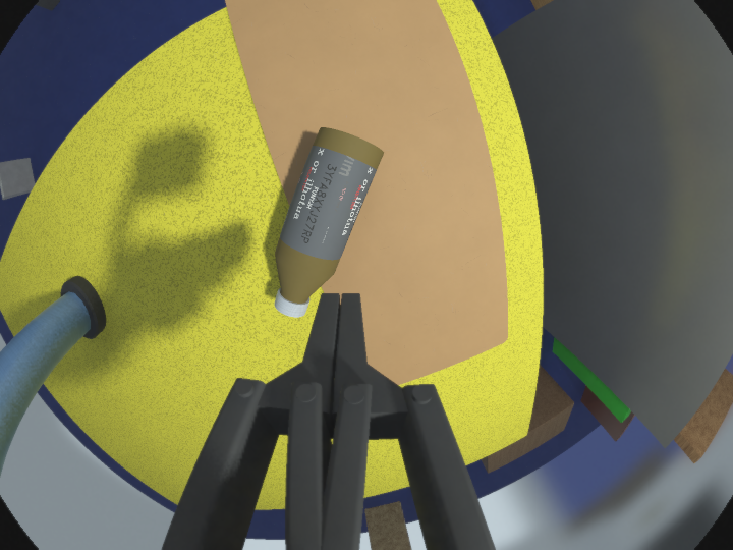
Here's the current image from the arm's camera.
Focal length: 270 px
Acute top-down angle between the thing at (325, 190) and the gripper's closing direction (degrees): 68°
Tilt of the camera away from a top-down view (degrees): 23°
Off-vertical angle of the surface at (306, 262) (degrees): 88°
